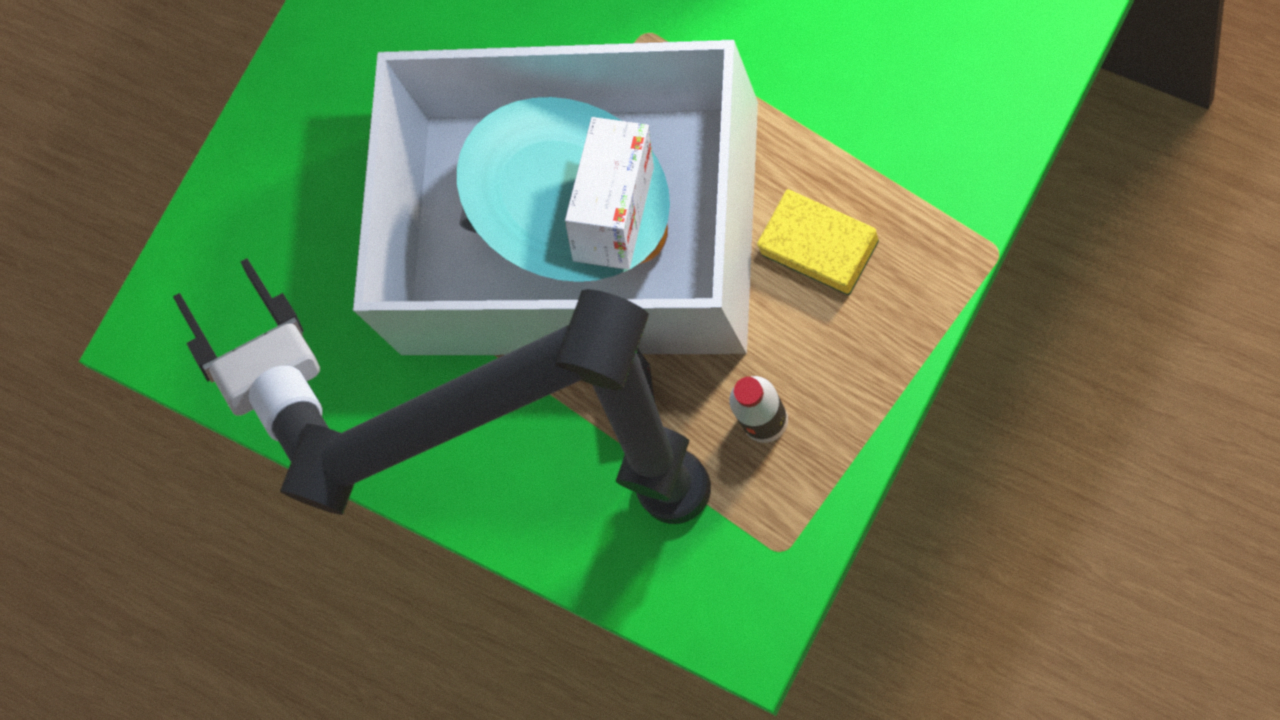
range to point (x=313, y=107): 2.7 meters
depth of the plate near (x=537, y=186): 2.4 meters
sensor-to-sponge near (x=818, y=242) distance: 2.4 meters
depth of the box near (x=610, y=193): 2.3 meters
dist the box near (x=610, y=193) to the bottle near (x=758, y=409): 0.3 meters
